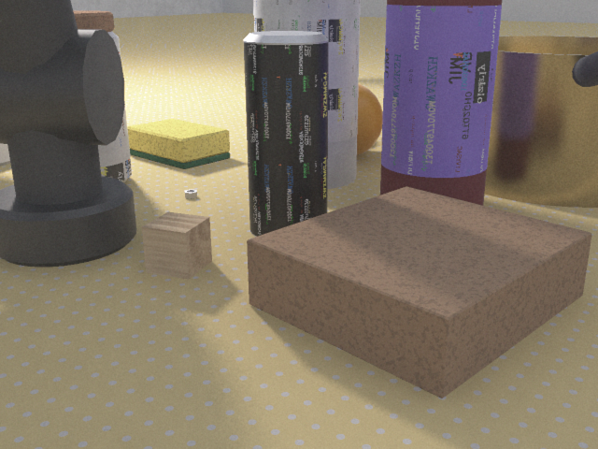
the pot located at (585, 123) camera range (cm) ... 48.5
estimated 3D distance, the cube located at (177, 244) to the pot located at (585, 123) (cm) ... 31.3
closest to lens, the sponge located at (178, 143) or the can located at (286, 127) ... can
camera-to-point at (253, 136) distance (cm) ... 41.7
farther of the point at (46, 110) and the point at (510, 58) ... point at (510, 58)
